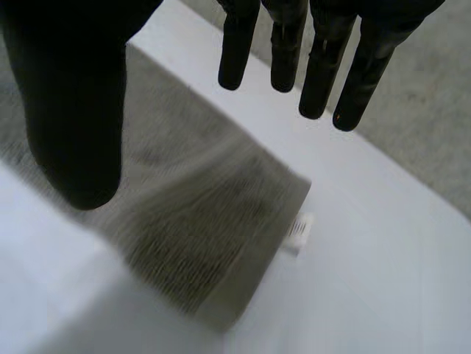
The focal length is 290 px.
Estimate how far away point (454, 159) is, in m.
0.500
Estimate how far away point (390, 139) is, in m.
0.539
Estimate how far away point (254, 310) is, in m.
0.293
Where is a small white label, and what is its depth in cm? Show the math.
Location: (298, 234)
Edges: (290, 227), (308, 236)
Apparent span = √((308 - 290)² + (236 - 227)²) = 20 px
True span ≈ 2.7 cm
Distance = focal length × true span / apparent span = 290 × 2.7 / 20 = 39.1 cm
